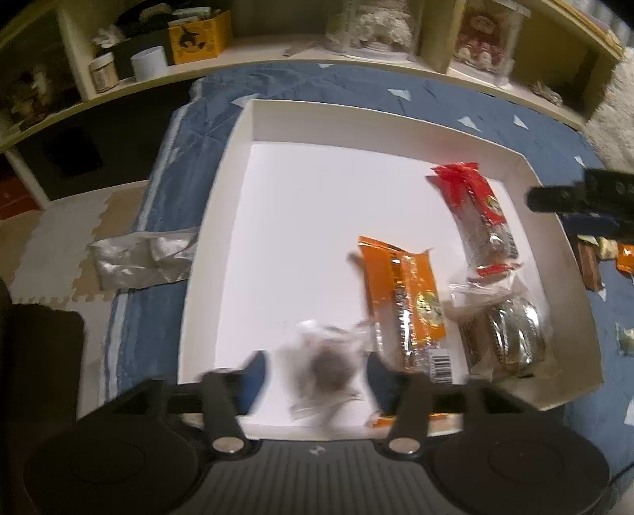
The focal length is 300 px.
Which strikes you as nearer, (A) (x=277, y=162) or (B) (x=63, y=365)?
(A) (x=277, y=162)

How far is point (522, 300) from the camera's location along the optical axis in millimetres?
184

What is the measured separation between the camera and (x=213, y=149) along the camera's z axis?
279mm

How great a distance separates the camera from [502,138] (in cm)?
35.6

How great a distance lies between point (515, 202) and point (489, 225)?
111 millimetres

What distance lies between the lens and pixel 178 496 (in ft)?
0.12

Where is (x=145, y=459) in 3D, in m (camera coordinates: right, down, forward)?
(-0.037, 0.042, 0.045)

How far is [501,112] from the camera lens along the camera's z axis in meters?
0.40

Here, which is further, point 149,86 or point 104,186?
point 104,186

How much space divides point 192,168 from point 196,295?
0.544 ft

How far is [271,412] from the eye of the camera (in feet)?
0.53

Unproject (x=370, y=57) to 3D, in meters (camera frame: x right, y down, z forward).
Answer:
(0.093, -0.356, 0.437)

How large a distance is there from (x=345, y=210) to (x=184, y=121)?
234 millimetres

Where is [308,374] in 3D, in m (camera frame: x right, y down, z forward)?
(-0.005, 0.072, 0.173)

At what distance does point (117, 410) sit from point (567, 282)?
0.33 m

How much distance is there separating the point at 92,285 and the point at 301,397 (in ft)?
1.66

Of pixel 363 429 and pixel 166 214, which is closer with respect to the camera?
pixel 363 429

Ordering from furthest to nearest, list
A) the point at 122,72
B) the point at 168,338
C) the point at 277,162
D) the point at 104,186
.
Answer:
the point at 104,186 → the point at 122,72 → the point at 277,162 → the point at 168,338

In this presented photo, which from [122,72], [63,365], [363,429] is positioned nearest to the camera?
[363,429]

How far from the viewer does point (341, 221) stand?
240 millimetres

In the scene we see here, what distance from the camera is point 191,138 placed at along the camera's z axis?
29.2 centimetres

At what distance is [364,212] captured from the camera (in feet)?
0.81

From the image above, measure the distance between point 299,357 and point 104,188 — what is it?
2.339ft
